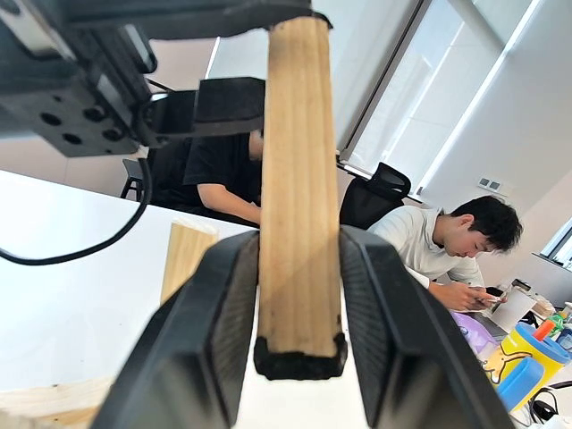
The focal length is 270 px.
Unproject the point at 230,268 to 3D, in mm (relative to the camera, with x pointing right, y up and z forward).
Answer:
(-15, -10, 67)

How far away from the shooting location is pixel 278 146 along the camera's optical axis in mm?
101

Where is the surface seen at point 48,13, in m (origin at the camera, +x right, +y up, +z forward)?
(-0.082, 0.072, 0.088)

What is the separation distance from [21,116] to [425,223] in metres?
1.261

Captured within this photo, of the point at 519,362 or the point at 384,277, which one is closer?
the point at 384,277

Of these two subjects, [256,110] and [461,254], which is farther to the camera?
[461,254]

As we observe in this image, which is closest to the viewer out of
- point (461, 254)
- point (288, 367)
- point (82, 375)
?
point (288, 367)

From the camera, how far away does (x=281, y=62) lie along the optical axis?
0.368 feet

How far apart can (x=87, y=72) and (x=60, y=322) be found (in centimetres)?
35.7

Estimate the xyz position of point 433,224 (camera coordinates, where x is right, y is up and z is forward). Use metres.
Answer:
(0.615, 0.009, 1.174)

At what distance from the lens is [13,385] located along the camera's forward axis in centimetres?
25.9

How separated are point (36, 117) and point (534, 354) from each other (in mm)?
663

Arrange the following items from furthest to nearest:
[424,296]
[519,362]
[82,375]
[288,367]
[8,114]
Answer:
[519,362] → [82,375] → [8,114] → [288,367] → [424,296]

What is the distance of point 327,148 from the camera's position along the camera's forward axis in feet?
0.332

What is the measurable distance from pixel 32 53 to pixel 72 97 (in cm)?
1.9

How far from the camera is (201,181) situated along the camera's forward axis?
2.976 ft

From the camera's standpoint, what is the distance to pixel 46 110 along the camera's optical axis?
0.109m

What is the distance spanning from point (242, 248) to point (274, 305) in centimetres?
2.3

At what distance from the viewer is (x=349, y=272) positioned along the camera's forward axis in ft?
0.271

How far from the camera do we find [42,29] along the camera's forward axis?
90 mm

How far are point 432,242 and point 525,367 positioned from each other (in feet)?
2.619

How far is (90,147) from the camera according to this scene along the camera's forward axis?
0.430 feet
